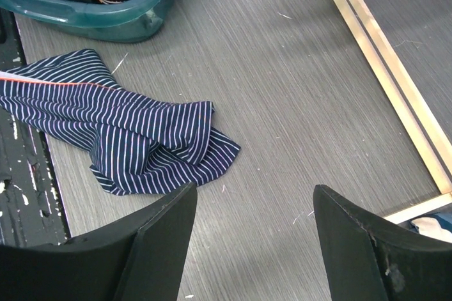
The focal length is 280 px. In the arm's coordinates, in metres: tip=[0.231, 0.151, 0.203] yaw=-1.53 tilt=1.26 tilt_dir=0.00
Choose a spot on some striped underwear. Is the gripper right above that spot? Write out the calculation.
Striped underwear: pixel (153, 144)
Spot straight below the gripper: (234, 231)
Offset right in the picture ≈ -0.096 m
Offset up in the picture ≈ 0.091 m
Picture right, in the arm's axes = (cos(yaw), sin(yaw)) = (cos(-1.53), sin(-1.53)) = (0.041, -0.999)
Picture up, in the arm's axes = (-sin(yaw), cos(yaw)) = (0.999, 0.041)
Move = offset right · picture right + offset up · picture up = -0.096 · (0.041, -0.999) + 0.091 · (0.999, 0.041) = (0.087, 0.100) m
Target = tip + move = (0.231, 0.151) + (0.087, 0.100) = (0.318, 0.251) m
Length of the move = √(0.087² + 0.100²) = 0.133 m
Lined up (within 0.02 m)? 0.133 ≥ 0.02, so no
